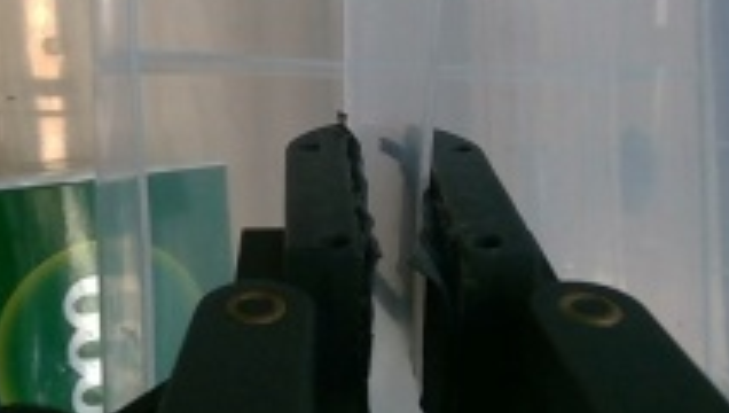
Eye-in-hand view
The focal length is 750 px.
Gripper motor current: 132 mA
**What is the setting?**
In or beside a translucent plastic container

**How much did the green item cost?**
Can't tell from the photo

**I'm checking: the green pack at (32, 325) further than 10 cm from the camera? (yes/no)**
yes

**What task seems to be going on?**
Possibly gripping a plastic container's wall

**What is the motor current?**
132 mA

**Depth estimate for the spot at pixel (249, 325), please. I need it in centimeters. Number only.**
7.2

